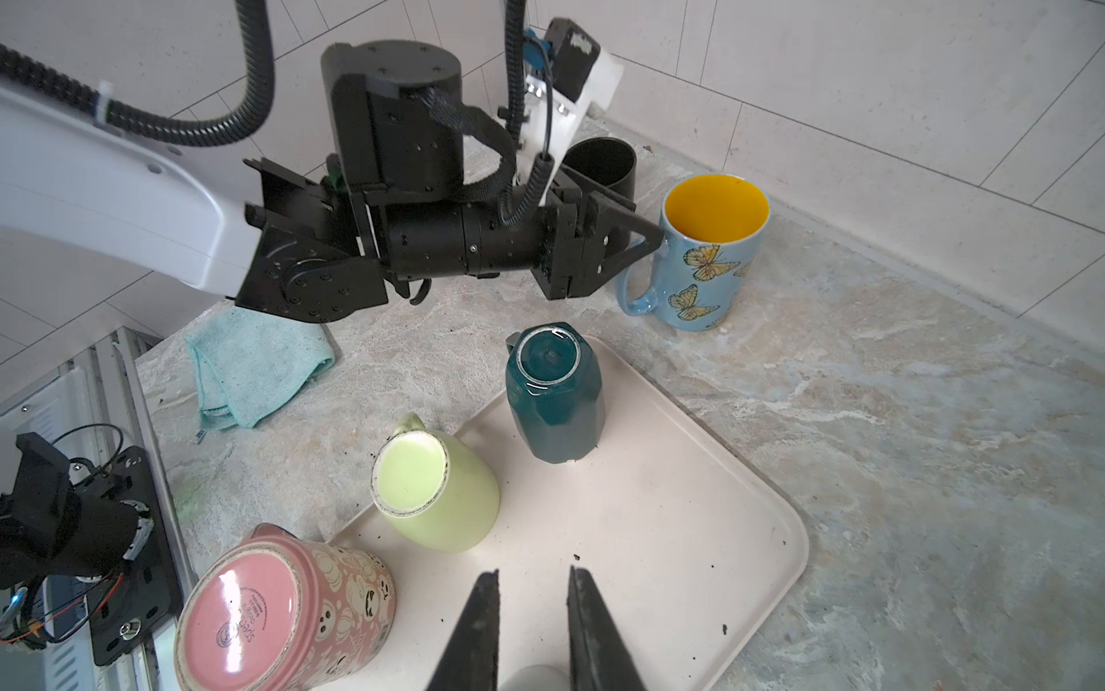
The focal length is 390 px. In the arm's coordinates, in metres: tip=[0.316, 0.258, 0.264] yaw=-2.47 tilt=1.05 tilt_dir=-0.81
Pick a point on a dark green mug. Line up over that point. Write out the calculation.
Dark green mug: pixel (554, 378)
Spot straight below the gripper: (575, 626)
Gap right in the image ≈ -0.001 m
Gap up in the image ≈ 0.136 m
Image right, in the arm's axes = (cos(yaw), sin(yaw)) = (cos(-2.47), sin(-2.47)) = (-0.783, -0.622)
Image up, in the arm's axes = (-sin(yaw), cos(yaw)) = (0.622, -0.783)
Move = gap right × image right + gap up × image up = -0.001 × (-0.783, -0.622) + 0.136 × (0.622, -0.783) = (0.085, -0.106) m
Goal = tip + move = (0.316, 0.258) + (0.085, -0.106) = (0.401, 0.152) m
Length of the move = √(0.085² + (-0.106)²) = 0.136 m
Lined up already (within 0.02 m)? 0.136 ≥ 0.02, so no
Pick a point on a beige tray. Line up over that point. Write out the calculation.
Beige tray: pixel (688, 540)
Spot straight below the gripper: (575, 626)
Gap right in the image ≈ 0.095 m
Gap up in the image ≈ 0.054 m
Image right, in the arm's axes = (cos(yaw), sin(yaw)) = (cos(-2.47), sin(-2.47)) = (-0.783, -0.622)
Image up, in the arm's axes = (-sin(yaw), cos(yaw)) = (0.622, -0.783)
Move = gap right × image right + gap up × image up = 0.095 × (-0.783, -0.622) + 0.054 × (0.622, -0.783) = (-0.041, -0.101) m
Goal = tip + move = (0.316, 0.258) + (-0.041, -0.101) = (0.275, 0.157) m
Length of the move = √((-0.041)² + (-0.101)²) = 0.109 m
Lined up already (within 0.02 m)? 0.109 ≥ 0.02, so no
